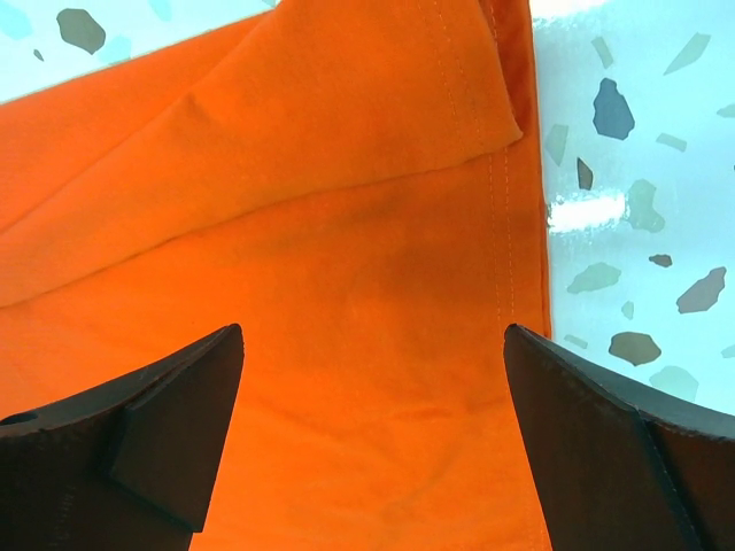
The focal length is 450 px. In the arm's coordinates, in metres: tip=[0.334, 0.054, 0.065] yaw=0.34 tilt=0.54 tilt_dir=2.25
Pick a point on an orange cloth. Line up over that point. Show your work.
Orange cloth: pixel (312, 175)
Going straight down, the gripper lands at: (398, 278)
Offset right in the picture ≈ -0.035 m
Offset up in the picture ≈ 0.045 m
Picture right, in the arm's axes = (cos(yaw), sin(yaw)) = (cos(0.34), sin(0.34)) = (0.943, 0.333)
Picture up, in the arm's axes = (-sin(yaw), cos(yaw)) = (-0.333, 0.943)
Move = offset right × picture right + offset up × picture up = -0.035 × (0.943, 0.333) + 0.045 × (-0.333, 0.943) = (-0.048, 0.031) m
New position = tip + move = (0.334, 0.054) + (-0.048, 0.031) = (0.286, 0.085) m
Length of the move = √((-0.048)² + 0.031²) = 0.057 m
Lined up to begin with (within 0.02 m)? 0.057 ≥ 0.02, so no
